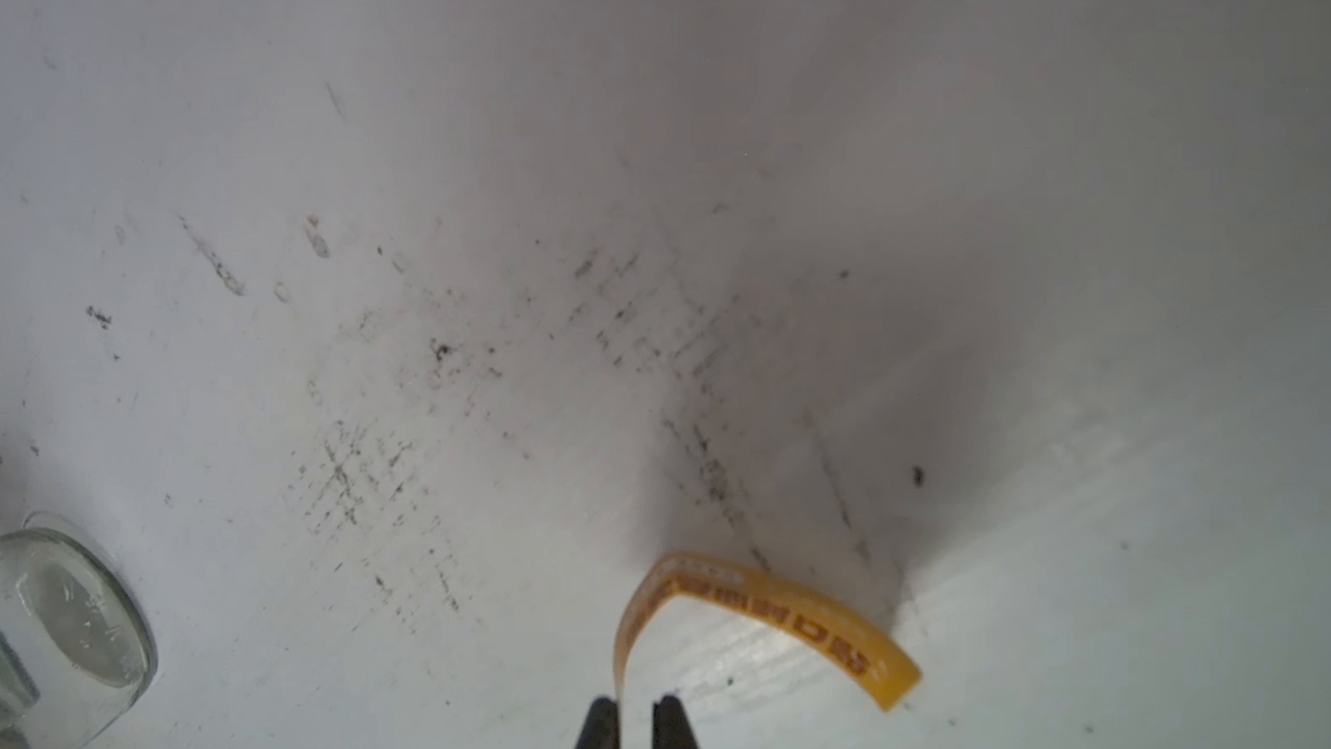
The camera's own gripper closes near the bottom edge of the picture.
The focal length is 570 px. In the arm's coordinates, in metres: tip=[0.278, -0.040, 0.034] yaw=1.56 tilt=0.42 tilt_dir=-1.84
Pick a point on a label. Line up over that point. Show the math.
Label: pixel (781, 613)
Spot straight below the gripper: (685, 628)
Error right in the picture ≈ 0.019 m
Error up in the picture ≈ 0.012 m
Picture right, in the arm's axes = (cos(yaw), sin(yaw)) = (cos(1.56), sin(1.56)) = (0.011, 1.000)
Picture up, in the arm's axes = (-sin(yaw), cos(yaw)) = (-1.000, 0.011)
Move = error right × picture right + error up × picture up = 0.019 × (0.011, 1.000) + 0.012 × (-1.000, 0.011) = (-0.012, 0.019) m
Target = tip + move = (0.278, -0.040) + (-0.012, 0.019) = (0.266, -0.021) m
Distance to move = √((-0.012)² + 0.019²) = 0.022 m
Lined up before moving (within 0.02 m)? 0.022 ≥ 0.02, so no
